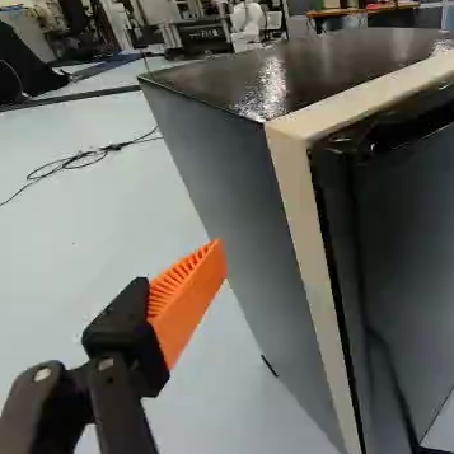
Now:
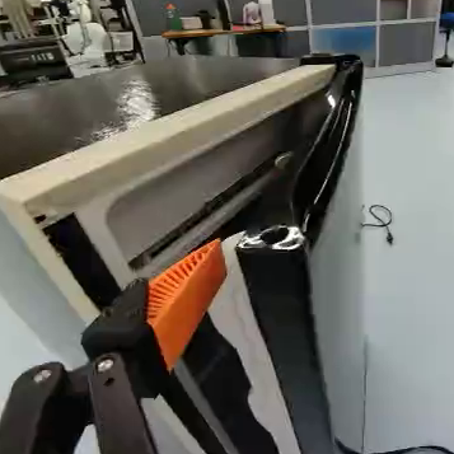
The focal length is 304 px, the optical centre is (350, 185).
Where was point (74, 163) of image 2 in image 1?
[329, 110]
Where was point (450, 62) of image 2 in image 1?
out of view
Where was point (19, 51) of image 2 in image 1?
[193, 27]
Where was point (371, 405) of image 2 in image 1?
out of view
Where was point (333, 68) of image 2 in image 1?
out of view
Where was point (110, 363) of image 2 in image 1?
on the gripper
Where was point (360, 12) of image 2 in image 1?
out of view
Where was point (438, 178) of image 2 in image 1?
out of view
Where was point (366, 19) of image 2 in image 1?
out of view
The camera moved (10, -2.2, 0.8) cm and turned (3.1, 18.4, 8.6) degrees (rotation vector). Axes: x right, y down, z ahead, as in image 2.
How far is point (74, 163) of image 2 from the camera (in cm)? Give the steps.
Same point in image 1: (329, 110)
Lens distortion: too large to triangulate
Depth by eye ≈ 21.5 cm
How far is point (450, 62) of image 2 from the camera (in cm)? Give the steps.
Same point in image 1: out of view, so can't triangulate
Depth by eye ≈ 447.9 cm
